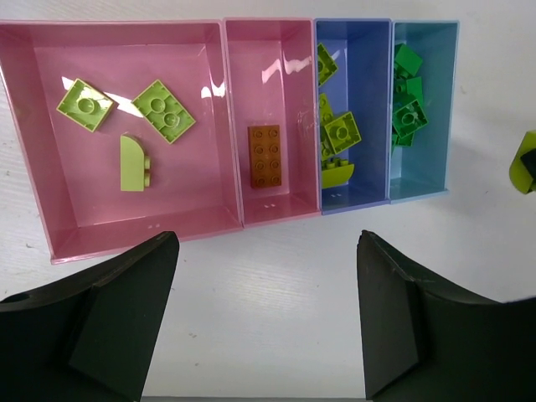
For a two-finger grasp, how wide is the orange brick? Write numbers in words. three centimetres
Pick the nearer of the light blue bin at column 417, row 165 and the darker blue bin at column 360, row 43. the darker blue bin
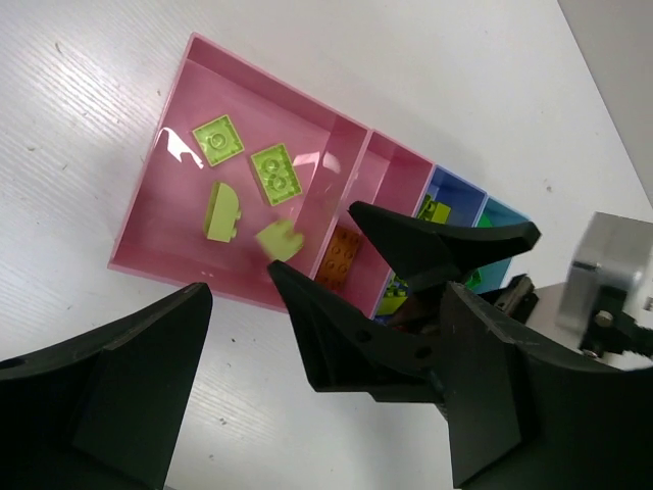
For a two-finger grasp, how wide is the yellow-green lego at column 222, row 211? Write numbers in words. three centimetres
